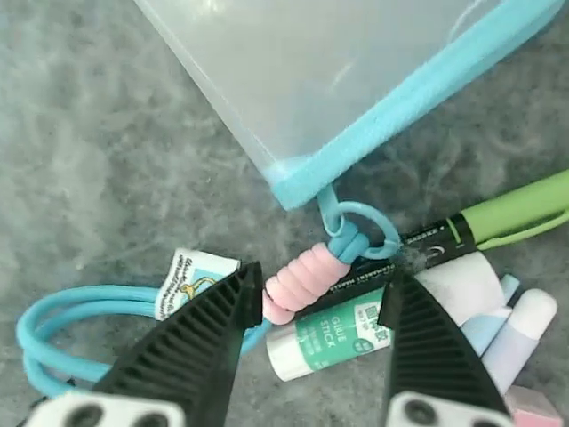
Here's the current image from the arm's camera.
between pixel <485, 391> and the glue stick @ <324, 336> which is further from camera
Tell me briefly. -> It's the glue stick @ <324, 336>.
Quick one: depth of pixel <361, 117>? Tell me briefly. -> About 0.136 metres.
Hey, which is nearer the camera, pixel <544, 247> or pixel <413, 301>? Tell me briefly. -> Pixel <413, 301> is in front.
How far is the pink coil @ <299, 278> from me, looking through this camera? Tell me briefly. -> It's about 0.149 metres away.
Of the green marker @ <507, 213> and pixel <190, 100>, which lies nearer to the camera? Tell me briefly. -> The green marker @ <507, 213> sits closer.
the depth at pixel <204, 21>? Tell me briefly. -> About 0.151 metres from the camera.
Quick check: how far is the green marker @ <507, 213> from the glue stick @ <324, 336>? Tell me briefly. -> That's roughly 0.077 metres.
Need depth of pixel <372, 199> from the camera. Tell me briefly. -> That's 0.151 metres.
